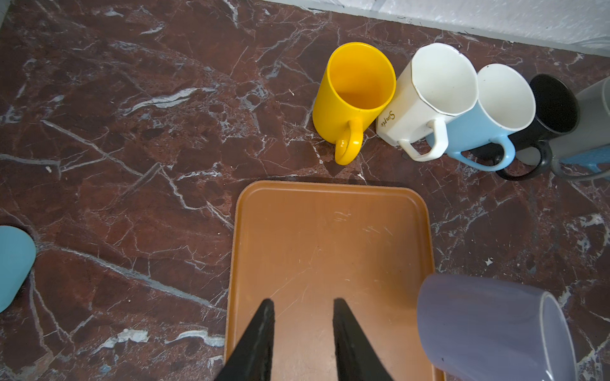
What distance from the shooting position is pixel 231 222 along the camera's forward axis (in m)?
0.281

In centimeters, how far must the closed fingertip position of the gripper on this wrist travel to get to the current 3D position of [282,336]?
20.3

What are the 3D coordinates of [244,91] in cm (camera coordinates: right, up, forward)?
(-8.9, 13.7, 32.1)

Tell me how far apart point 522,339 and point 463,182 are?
9.70 inches

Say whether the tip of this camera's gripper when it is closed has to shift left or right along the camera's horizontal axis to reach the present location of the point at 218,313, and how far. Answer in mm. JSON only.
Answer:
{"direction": "left", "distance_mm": 102}

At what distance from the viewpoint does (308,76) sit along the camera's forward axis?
34.2 centimetres

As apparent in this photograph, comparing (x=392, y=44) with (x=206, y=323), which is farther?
(x=392, y=44)

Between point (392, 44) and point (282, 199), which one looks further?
point (392, 44)

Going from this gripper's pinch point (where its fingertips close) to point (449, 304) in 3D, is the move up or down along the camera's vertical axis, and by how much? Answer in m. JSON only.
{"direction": "down", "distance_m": 0.047}

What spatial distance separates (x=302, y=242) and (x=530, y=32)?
25.06 inches

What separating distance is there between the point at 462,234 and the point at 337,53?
0.304 m

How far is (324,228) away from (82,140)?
1.089ft

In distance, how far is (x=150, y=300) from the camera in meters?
0.251

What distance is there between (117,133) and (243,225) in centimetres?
20.3

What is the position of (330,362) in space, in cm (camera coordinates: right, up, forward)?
(3.2, -19.7, 26.2)

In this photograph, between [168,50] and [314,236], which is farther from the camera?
[168,50]

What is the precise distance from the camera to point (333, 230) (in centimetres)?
29.5

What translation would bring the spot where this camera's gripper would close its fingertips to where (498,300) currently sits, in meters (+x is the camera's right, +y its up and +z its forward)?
(0.158, -0.032, 0.078)

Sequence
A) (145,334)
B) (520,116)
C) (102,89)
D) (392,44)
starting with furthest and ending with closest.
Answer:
(392,44)
(102,89)
(520,116)
(145,334)

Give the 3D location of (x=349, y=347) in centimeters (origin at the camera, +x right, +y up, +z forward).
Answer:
(1.4, -4.5, 6.6)

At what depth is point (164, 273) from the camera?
0.258m

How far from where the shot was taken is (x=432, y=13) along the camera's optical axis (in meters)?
0.417

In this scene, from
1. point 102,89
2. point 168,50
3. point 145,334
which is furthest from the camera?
point 168,50

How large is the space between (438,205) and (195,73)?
0.412 metres

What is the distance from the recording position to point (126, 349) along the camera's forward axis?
238 millimetres

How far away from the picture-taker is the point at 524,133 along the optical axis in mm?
285

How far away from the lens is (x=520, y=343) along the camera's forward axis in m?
0.151
